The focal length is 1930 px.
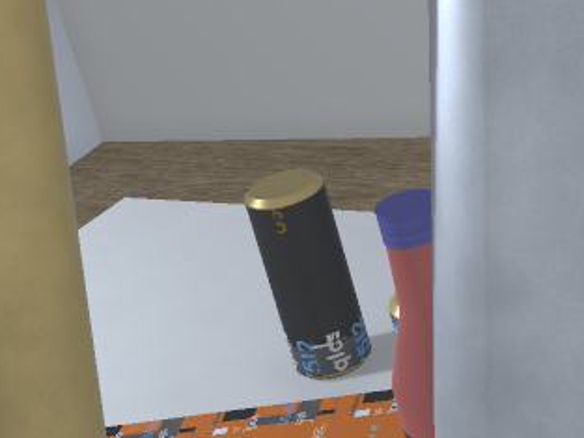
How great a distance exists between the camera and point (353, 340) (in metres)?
1.267

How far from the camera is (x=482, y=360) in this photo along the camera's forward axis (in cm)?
54.7

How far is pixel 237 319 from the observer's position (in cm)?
139.7

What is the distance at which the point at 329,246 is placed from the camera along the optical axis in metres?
1.243

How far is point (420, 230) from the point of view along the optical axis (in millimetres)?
901

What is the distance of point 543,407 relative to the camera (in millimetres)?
540

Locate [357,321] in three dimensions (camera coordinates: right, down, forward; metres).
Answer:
(0.043, 0.068, 1.269)

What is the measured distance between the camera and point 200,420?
1.237 metres

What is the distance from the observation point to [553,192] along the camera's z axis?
1.728ft

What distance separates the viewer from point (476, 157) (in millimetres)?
536
